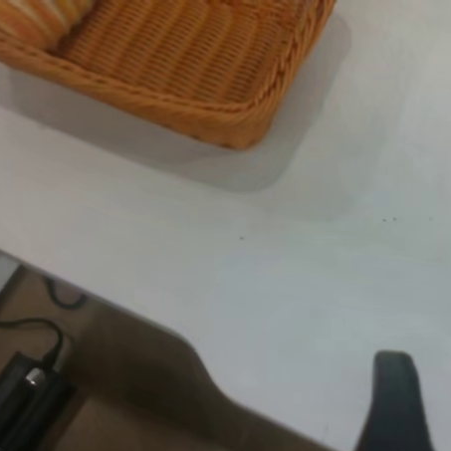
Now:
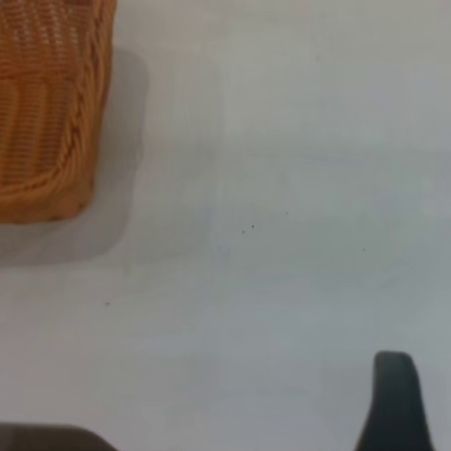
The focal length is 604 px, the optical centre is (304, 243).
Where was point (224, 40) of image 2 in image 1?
[434, 33]
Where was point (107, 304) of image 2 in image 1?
[242, 238]
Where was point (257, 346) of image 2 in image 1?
[361, 331]
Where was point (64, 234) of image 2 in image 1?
[227, 162]
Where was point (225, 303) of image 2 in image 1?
[346, 279]
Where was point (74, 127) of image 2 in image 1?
[279, 70]
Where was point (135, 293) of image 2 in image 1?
[270, 238]
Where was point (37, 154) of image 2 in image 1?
[229, 82]
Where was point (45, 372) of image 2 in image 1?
[170, 277]
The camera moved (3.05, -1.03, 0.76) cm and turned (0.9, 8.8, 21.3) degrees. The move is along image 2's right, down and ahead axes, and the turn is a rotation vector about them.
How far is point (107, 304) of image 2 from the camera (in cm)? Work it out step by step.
Same point in image 1: (242, 238)
Lens distortion: small
Without the rotation = (242, 238) rotated by (-0.9, -8.8, -21.3) degrees = (152, 288)
Shift in x = 152 − 107 = 45 px
Pixels from centre = 152 − 304 = -152 px
Depth = (focal length × move right − pixels from centre × move ahead) / shift = (604 × 3.05 − (-152) × 0.76) / 45 = (1842.2 − (-115.52)) / 45 = 1957.72 / 45 = 43.5 cm
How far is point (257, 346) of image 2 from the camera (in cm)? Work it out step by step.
Same point in image 1: (361, 331)
Lens distortion: small
Without the rotation = (361, 331) rotated by (-0.9, -8.8, -21.3) degrees = (300, 330)
Shift in x = 300 − 257 = 43 px
Pixels from centre = 300 − 304 = -4 px
Depth = (focal length × move right − pixels from centre × move ahead) / shift = (604 × 3.05 − (-4) × 0.76) / 43 = (1842.2 − (-3.04)) / 43 = 1845.24 / 43 = 42.9 cm
